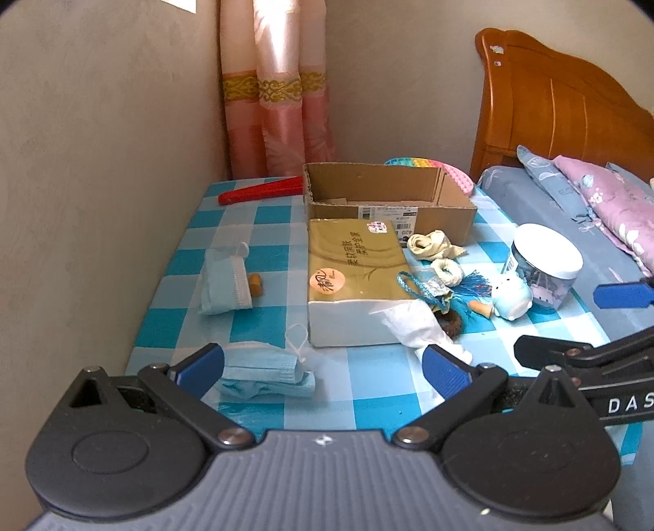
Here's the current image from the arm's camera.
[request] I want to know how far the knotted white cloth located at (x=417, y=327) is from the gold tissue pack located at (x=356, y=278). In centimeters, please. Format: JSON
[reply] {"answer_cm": 6.5}
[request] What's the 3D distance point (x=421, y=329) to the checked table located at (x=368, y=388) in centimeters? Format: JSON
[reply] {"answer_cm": 6.6}
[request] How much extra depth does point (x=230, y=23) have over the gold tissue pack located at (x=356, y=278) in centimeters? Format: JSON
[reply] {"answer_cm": 20.9}
